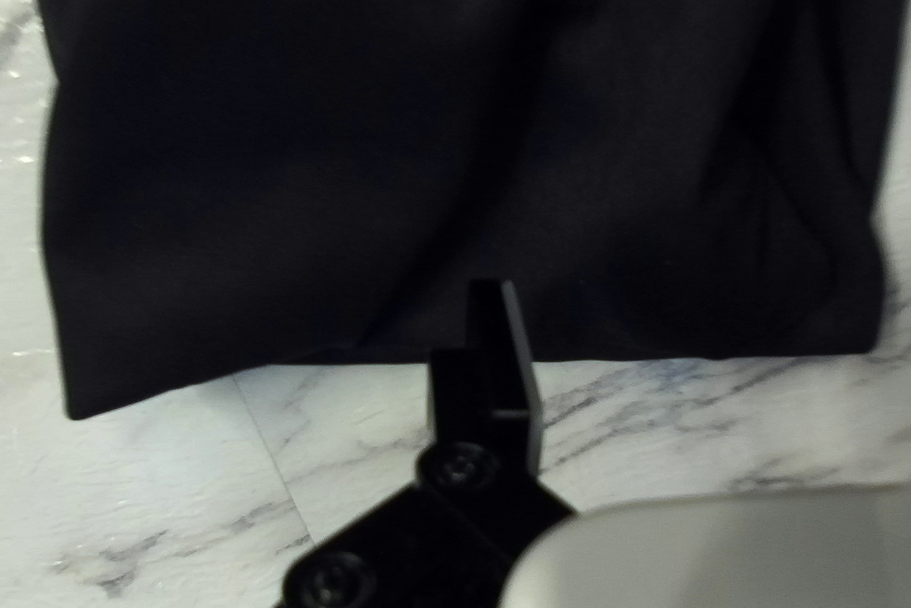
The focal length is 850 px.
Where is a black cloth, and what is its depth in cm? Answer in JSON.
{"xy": [437, 72], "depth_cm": 20.1}
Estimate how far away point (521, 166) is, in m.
0.225
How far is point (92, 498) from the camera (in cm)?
29.9
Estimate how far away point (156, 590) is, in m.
0.316
